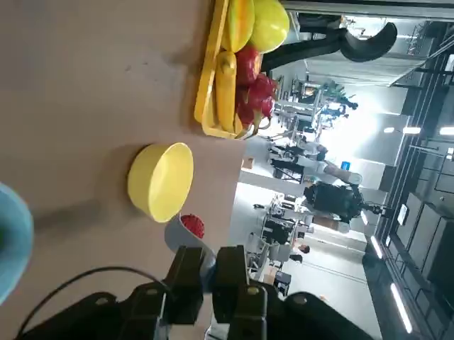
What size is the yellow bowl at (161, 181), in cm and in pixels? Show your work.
Actual size ≈ 11.0 cm
Opposite edges: (160, 144), (160, 222)
Size in pixels = 222 − 144 = 78 px
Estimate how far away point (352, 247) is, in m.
6.326
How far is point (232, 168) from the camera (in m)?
0.819
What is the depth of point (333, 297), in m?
5.636
